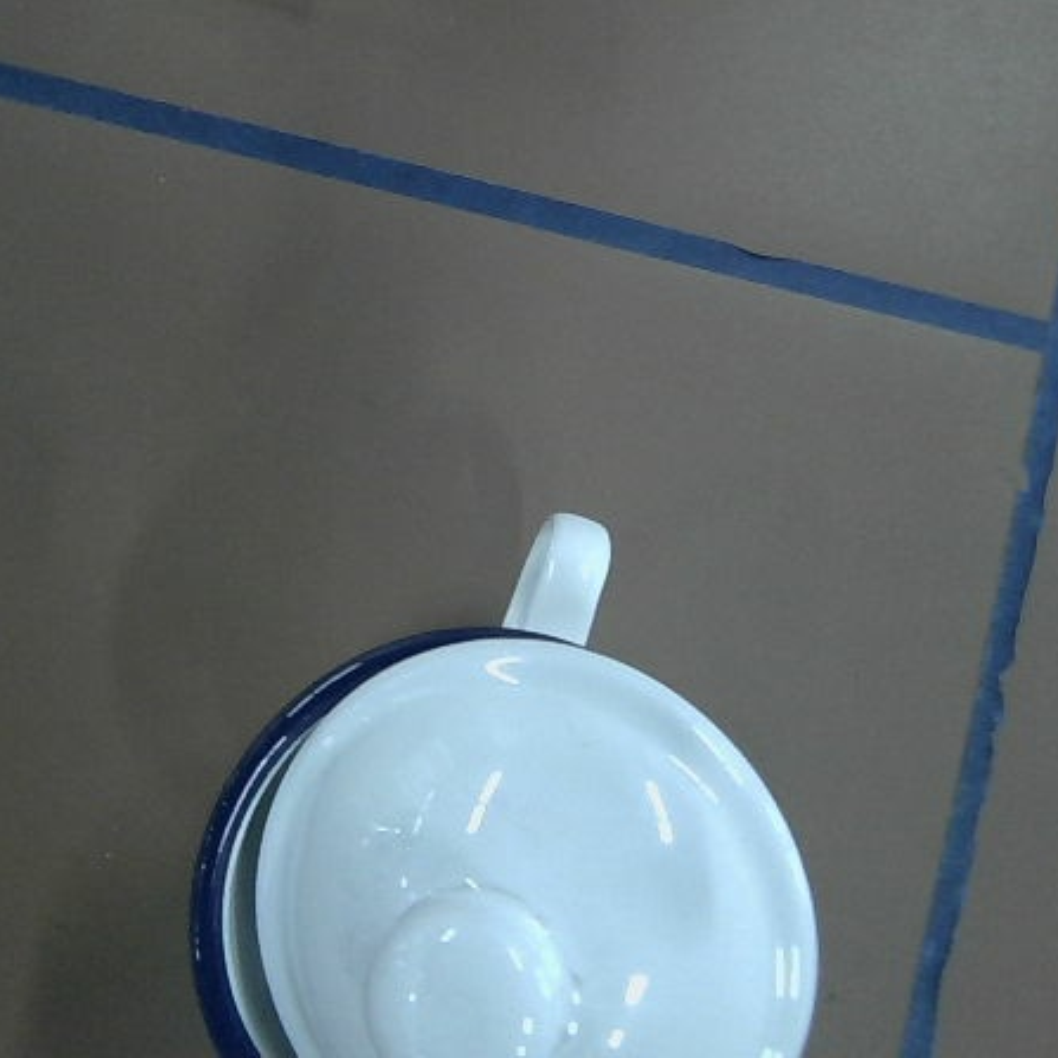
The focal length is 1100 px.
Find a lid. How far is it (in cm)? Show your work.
Pixel: (524, 857)
Edge pixels: (261, 848), (794, 848)
Span in pixels = 794 - 261 = 533 px
Real span ~ 10.0 cm
Depth = focal length * real span / span in pixels = 1100 * 10.0 / 533 = 20.6 cm
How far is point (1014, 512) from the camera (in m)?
0.33
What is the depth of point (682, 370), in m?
0.33
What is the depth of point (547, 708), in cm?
20.8
